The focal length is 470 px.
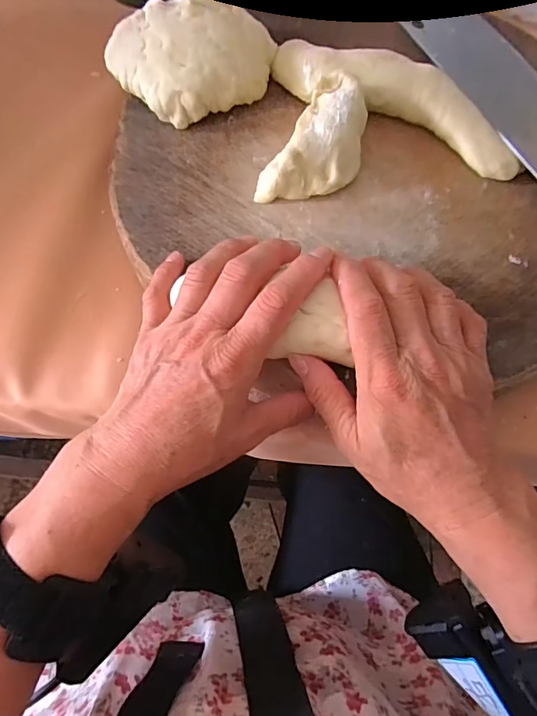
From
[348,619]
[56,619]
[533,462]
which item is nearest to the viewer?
[56,619]

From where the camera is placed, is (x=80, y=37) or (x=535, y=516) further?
(x=80, y=37)

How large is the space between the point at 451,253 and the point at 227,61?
0.648 feet

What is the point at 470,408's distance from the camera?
0.235m

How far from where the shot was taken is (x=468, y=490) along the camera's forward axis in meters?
0.221

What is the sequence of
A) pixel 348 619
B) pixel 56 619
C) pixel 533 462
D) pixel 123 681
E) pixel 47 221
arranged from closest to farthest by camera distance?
pixel 56 619 < pixel 123 681 < pixel 533 462 < pixel 47 221 < pixel 348 619

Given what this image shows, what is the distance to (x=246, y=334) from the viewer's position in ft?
0.751

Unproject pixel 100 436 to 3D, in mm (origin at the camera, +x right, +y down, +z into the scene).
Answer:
(-81, 38, 225)

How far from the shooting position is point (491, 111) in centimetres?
33.6

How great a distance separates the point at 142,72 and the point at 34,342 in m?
0.195

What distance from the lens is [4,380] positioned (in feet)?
0.971

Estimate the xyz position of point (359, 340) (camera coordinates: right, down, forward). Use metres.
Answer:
(0.045, -0.009, 0.231)

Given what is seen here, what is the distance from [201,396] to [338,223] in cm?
15.4

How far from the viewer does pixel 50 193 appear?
1.138ft

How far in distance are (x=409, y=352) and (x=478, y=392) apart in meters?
0.043

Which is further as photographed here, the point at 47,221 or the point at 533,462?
the point at 47,221

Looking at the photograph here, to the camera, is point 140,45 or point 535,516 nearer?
point 535,516

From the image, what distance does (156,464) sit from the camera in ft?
0.711

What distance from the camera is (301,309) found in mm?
241

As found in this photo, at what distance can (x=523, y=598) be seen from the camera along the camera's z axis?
209 millimetres

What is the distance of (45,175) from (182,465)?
0.264 m

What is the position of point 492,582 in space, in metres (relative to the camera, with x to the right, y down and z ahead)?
(0.104, 0.104, 0.216)

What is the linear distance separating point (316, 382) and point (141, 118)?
0.763 ft
